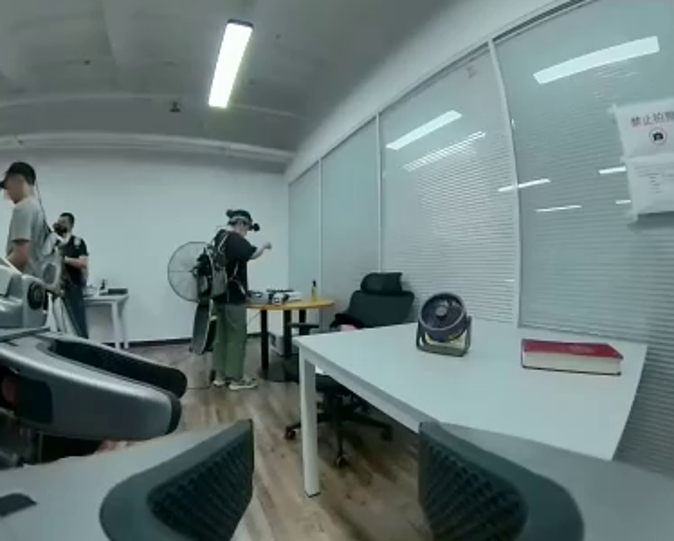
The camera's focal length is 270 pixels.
> Work out how far the point at column 141, row 375 is from the camera's viewpoint. Use feet. Digits only.
0.6
> I want the one farther from the camera, the point at column 359, row 473 or the point at column 109, row 136.
point at column 109, row 136
> Give me the depth of the point at column 321, row 184. Use feet. Digits only.
10.1
